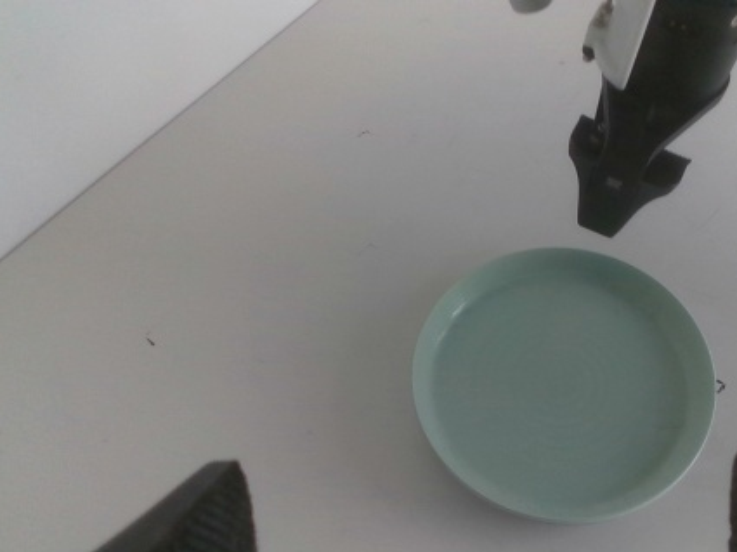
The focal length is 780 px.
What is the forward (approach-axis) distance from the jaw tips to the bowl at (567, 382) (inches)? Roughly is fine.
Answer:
14 inches
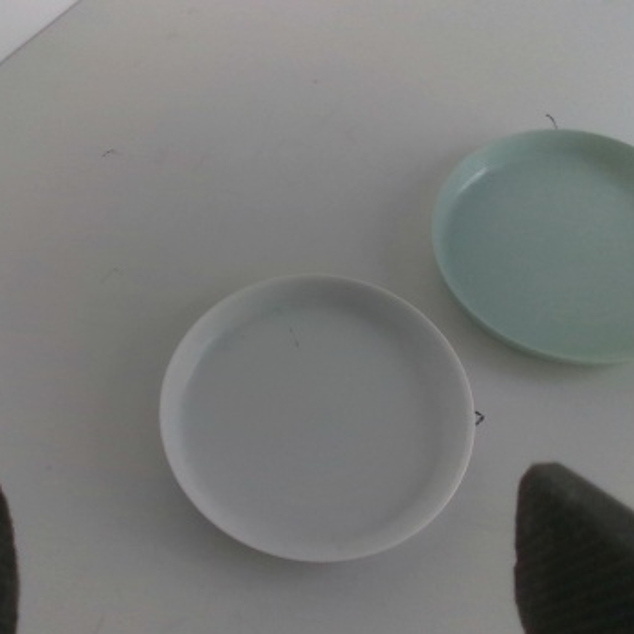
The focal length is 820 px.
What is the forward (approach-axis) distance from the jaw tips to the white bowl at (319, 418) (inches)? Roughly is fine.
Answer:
14 inches
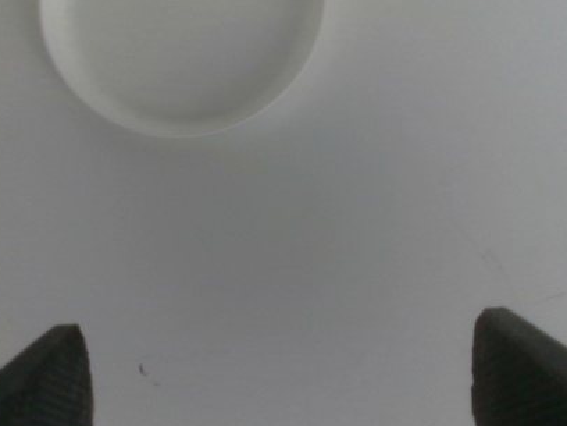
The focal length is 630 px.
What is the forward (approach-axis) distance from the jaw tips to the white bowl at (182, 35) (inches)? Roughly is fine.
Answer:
13 inches
